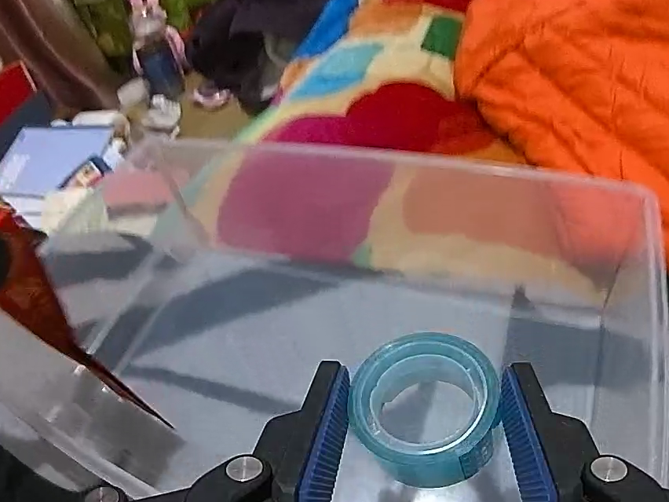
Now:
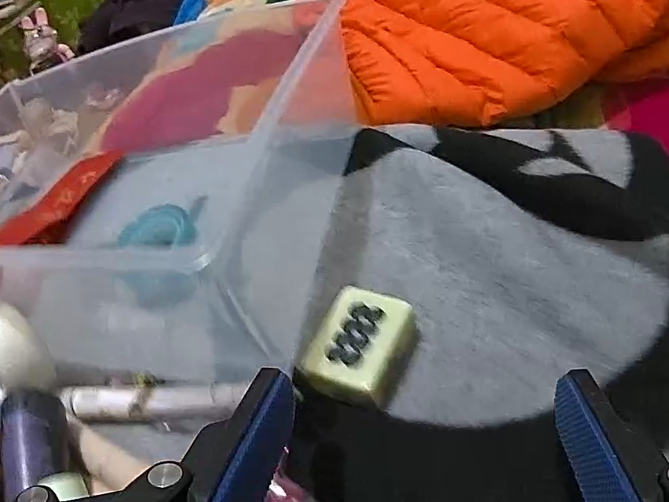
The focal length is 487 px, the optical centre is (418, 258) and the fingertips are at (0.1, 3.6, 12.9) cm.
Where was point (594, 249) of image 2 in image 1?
out of view
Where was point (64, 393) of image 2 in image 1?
out of view
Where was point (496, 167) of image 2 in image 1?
out of view
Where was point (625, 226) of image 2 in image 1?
out of view
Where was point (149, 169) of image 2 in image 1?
[336, 301]
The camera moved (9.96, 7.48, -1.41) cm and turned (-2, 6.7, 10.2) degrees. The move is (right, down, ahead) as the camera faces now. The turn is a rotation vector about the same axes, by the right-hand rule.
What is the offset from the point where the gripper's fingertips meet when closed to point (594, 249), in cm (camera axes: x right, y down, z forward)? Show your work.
Match in image 1: out of view, so can't triangulate
Depth by eye ~ 17.1 cm
Right of the camera ~ 6.5 cm
Down from the camera ~ -0.3 cm
Offset = (right, down, depth) - fingertips = (6.5, -0.3, 17.1) - (0.1, 3.6, 12.9) = (6.4, -3.9, 4.2) cm
If I closed now, would that point be between the fingertips? no
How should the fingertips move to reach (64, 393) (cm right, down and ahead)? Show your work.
Match in image 1: out of view, so can't triangulate
Depth by eye ~ 14.9 cm
Right of the camera ~ -14.0 cm
Down from the camera ~ 5.4 cm
Offset = (right, down, depth) - fingertips = (-14.0, 5.4, 14.9) - (0.1, 3.6, 12.9) = (-14.1, 1.8, 2.0) cm
If I closed now, would that point be between the fingertips? no
